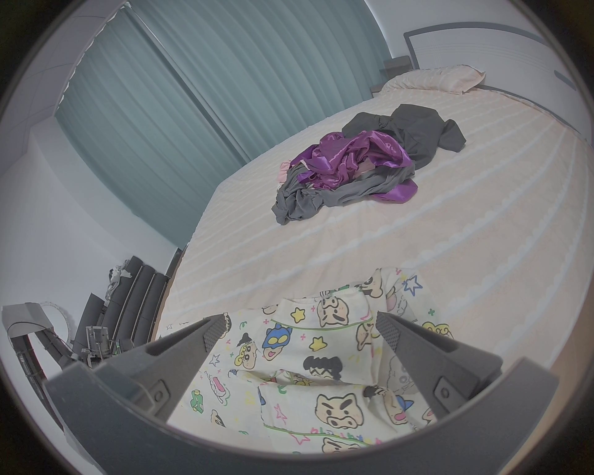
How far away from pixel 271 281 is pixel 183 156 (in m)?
1.676

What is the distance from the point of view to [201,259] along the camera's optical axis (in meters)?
0.520

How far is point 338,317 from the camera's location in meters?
0.168

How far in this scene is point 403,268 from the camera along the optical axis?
195 millimetres

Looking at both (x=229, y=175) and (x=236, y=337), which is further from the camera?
(x=229, y=175)

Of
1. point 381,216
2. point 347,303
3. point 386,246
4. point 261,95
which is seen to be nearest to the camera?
point 347,303

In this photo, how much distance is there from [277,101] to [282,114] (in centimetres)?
12.4

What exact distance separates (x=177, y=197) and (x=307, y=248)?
189.8 cm

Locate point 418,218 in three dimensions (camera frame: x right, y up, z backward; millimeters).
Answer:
(201, 33, -224)

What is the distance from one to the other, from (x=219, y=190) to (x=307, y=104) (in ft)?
3.447

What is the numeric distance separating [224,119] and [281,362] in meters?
1.615

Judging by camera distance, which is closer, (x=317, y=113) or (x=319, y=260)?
(x=319, y=260)

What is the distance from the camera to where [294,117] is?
1.211m

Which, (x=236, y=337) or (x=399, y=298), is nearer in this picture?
(x=399, y=298)

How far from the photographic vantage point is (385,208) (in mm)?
272

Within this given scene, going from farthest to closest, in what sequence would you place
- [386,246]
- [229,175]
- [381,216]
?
[229,175], [381,216], [386,246]

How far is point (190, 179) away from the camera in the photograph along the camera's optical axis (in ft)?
4.715

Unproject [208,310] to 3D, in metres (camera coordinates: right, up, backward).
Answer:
(-0.212, -0.175, -0.334)

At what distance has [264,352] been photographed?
0.190 metres

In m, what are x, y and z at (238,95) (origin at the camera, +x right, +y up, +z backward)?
(-0.479, 1.177, -1.007)

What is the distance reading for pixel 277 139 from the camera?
1318 mm

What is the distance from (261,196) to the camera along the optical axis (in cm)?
57.6

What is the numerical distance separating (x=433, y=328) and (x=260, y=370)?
22.0cm
